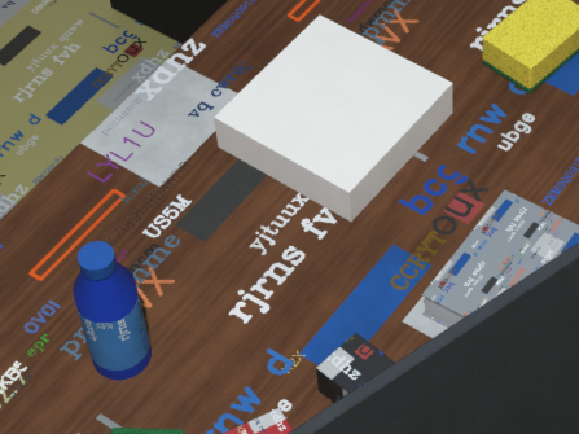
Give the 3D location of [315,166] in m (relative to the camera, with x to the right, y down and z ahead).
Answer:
(0.024, -0.046, 1.593)

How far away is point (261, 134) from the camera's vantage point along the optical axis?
1622mm

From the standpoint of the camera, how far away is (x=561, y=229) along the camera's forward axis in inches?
60.89

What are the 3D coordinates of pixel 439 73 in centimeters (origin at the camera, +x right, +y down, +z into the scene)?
(14.9, -14.3, 171.6)

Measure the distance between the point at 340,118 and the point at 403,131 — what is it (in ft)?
0.204

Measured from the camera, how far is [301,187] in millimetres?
1622

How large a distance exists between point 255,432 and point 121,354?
6.19 inches

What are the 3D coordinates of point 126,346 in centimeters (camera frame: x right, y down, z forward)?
(-13.9, 11.0, 148.1)

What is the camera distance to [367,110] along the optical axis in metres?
1.631

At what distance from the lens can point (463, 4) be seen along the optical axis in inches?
69.79

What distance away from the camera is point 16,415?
1.502m

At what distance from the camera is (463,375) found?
0.952 m

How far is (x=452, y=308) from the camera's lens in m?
1.502

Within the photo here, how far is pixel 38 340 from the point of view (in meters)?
1.549
